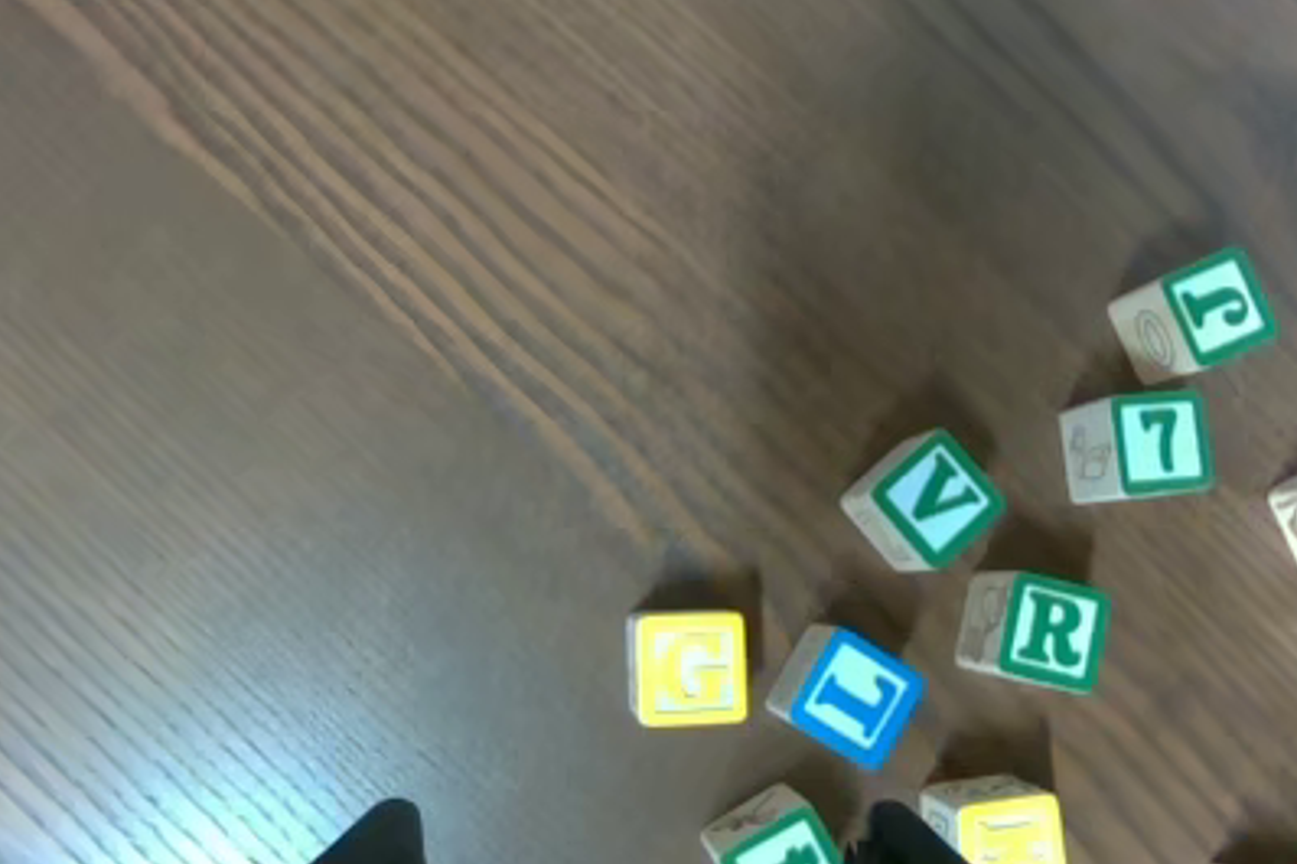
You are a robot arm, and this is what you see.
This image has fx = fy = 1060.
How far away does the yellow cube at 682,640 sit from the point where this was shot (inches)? Roughly 11 inches
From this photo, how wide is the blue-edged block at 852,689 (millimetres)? Roughly 36 millimetres
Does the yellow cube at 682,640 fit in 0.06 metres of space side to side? Yes
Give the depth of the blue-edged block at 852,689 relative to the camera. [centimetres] Roughly 30 centimetres
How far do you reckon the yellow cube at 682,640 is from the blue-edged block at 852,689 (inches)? Roughly 2 inches
